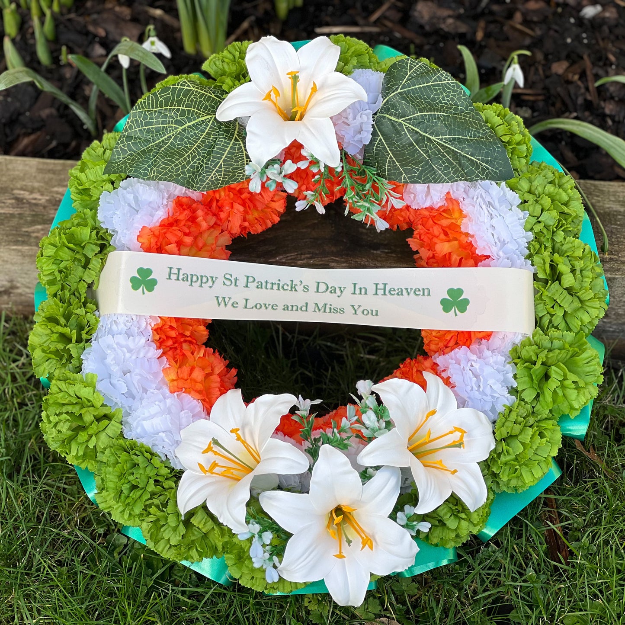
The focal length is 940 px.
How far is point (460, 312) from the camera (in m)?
0.666
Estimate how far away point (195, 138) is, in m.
0.666
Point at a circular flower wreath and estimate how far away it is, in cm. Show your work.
Position in the image: (279, 443)
Opposite edges: (47, 404), (602, 312)
Size in pixels = √((602 - 47)² + (404 - 312)²) = 563 px
True size ≈ 38.3 cm
Distance = focal length · true size / size in pixels = 940 · 38.3 / 563 = 63.9 cm
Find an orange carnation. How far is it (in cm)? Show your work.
Position in the image: (187, 232)
Opposite edges: (140, 231), (229, 235)
Size in pixels = √((229 - 140)² + (235 - 231)²) = 89 px
True size ≈ 6.4 cm
Distance = focal length · true size / size in pixels = 940 · 6.4 / 89 = 67.6 cm
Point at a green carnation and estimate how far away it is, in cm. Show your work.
Position in the image: (78, 419)
Opposite edges: (64, 372), (94, 469)
Size in pixels = √((94 - 64)² + (469 - 372)²) = 102 px
True size ≈ 6.9 cm
Distance = focal length · true size / size in pixels = 940 · 6.9 / 102 = 63.6 cm
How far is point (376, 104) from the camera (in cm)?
67.4
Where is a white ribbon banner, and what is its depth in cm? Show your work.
Position in the image: (318, 292)
Opposite edges: (99, 283), (530, 302)
Size in pixels = √((530 - 99)² + (302 - 283)²) = 431 px
True size ≈ 30.8 cm
Distance = focal length · true size / size in pixels = 940 · 30.8 / 431 = 67.2 cm
